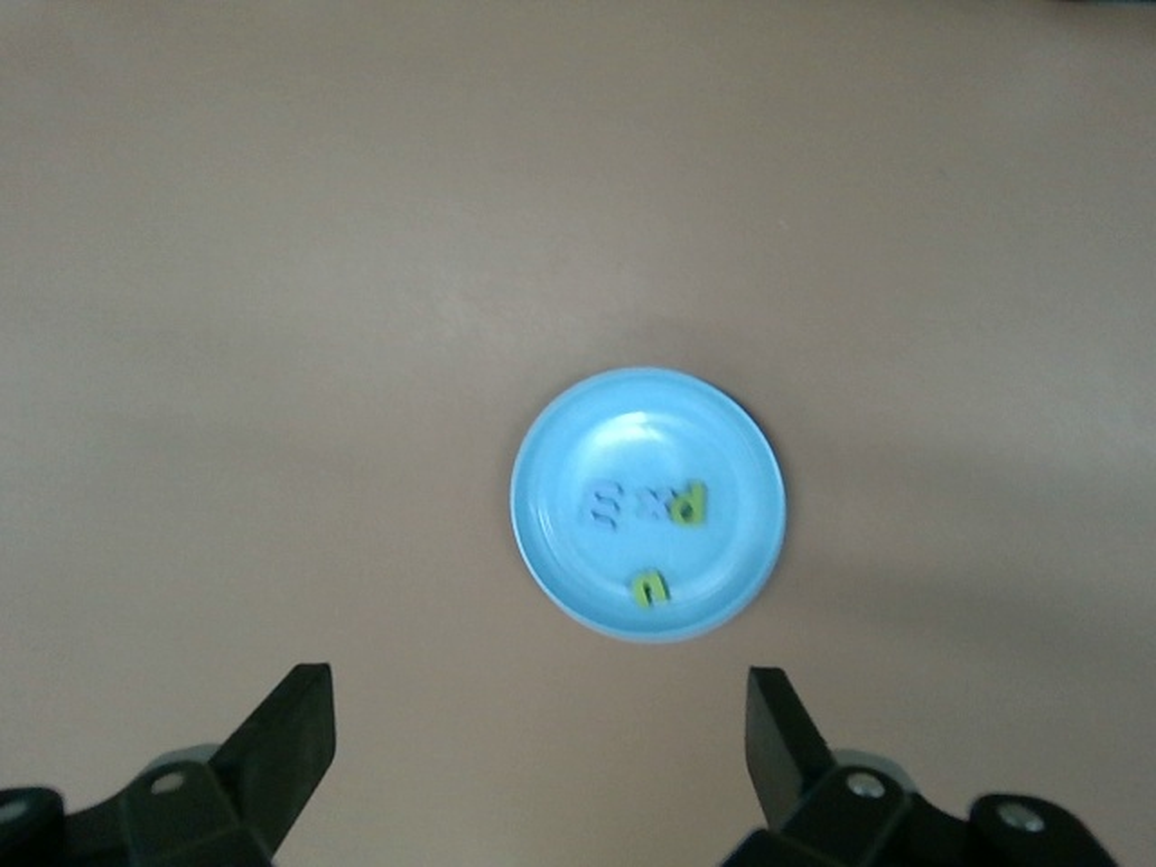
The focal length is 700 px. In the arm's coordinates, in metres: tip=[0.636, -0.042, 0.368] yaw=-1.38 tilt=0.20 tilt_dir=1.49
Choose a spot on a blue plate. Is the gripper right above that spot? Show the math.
Blue plate: pixel (647, 501)
Where the gripper would land: (665, 505)
Gap right in the image ≈ -0.014 m
Gap up in the image ≈ 0.004 m
Image right, in the arm's axes = (cos(yaw), sin(yaw)) = (cos(-1.38), sin(-1.38)) = (0.190, -0.982)
Image up, in the arm's axes = (-sin(yaw), cos(yaw)) = (0.982, 0.190)
Move = gap right * image right + gap up * image up = -0.014 * (0.190, -0.982) + 0.004 * (0.982, 0.190) = (0.001, 0.015) m
Target = tip + move = (0.636, -0.042) + (0.001, 0.015) = (0.637, -0.027) m
Length of the move = sqrt(0.001^2 + 0.015^2) = 0.015 m
Lined up (within 0.02 m)? 0.015 < 0.02, so yes
